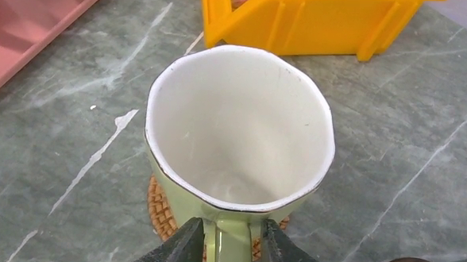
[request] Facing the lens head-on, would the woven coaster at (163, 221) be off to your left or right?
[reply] right
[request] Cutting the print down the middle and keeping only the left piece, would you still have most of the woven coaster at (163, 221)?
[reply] yes
